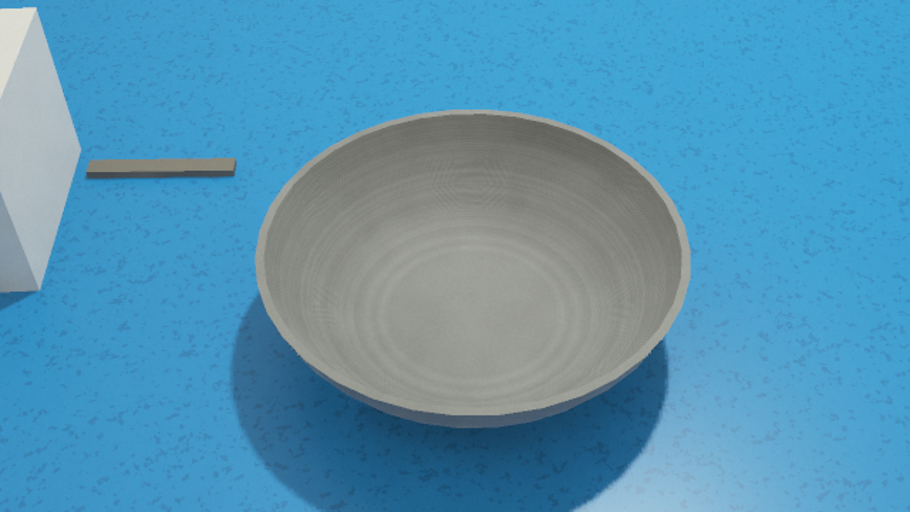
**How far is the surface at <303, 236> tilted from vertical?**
34 deg

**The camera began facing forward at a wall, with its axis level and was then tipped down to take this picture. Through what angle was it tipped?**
45 deg

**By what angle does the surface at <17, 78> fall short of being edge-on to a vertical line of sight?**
0 deg

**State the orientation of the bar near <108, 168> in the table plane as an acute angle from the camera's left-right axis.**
1 deg

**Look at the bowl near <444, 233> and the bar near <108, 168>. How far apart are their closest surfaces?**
0.064 metres

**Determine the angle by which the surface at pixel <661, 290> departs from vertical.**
30 deg

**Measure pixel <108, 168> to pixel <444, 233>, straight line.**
0.150 metres

